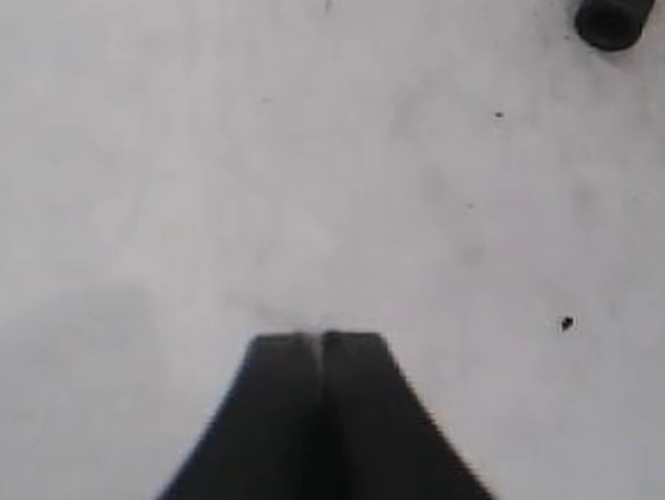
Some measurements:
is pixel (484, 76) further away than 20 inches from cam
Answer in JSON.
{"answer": false}
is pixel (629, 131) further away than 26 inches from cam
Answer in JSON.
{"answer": false}
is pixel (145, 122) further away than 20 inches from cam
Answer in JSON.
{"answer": false}
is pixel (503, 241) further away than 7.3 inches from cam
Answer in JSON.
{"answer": true}
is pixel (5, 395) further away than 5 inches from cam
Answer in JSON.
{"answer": true}
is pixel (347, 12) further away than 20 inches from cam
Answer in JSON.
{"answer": false}
